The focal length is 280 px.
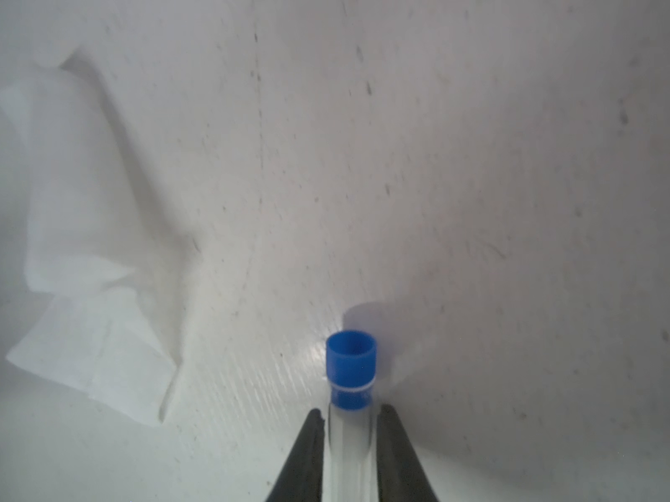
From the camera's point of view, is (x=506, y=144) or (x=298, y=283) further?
(x=298, y=283)

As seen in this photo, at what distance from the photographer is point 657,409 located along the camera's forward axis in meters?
0.07

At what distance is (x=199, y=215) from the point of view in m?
0.10

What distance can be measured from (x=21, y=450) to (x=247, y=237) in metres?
0.23

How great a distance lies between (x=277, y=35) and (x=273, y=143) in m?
0.03

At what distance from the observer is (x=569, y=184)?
6.7cm

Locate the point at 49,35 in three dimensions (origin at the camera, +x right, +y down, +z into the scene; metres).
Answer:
(-0.103, -0.072, 0.103)

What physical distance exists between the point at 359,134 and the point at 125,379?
14.0 cm

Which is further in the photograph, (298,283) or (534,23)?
(298,283)

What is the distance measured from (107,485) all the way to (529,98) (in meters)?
0.25

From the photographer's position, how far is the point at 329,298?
0.09 metres

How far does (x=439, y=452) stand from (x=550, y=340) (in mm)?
47

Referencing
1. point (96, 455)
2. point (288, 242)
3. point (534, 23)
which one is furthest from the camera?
point (96, 455)

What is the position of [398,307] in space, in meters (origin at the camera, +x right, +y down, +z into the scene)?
(0.019, 0.016, 0.084)

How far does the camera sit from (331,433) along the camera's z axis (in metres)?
0.09

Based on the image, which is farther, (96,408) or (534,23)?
(96,408)

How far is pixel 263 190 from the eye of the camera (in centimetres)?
8.9

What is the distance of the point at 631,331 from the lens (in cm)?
6.8

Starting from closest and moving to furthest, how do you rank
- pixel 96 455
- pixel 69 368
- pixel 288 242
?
pixel 288 242
pixel 69 368
pixel 96 455

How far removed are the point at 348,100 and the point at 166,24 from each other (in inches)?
2.50

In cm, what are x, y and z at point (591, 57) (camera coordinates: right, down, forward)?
(5.4, -3.8, 6.2)

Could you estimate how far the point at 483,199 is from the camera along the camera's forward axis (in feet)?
0.24

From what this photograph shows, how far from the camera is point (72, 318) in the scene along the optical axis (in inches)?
4.83
